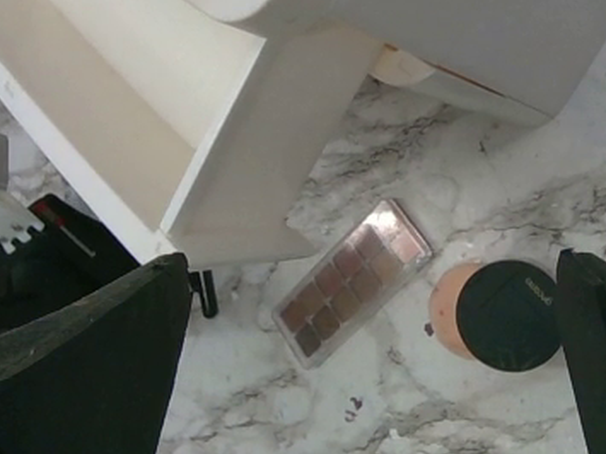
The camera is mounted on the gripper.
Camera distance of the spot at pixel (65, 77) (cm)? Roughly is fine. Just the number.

34

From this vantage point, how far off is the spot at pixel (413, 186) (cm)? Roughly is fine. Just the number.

44

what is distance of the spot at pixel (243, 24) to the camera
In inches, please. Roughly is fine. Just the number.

8

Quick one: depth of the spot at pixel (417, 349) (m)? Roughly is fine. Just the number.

0.44

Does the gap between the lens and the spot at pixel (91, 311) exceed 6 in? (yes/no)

No.

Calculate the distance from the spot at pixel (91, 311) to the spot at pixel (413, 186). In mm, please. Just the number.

346

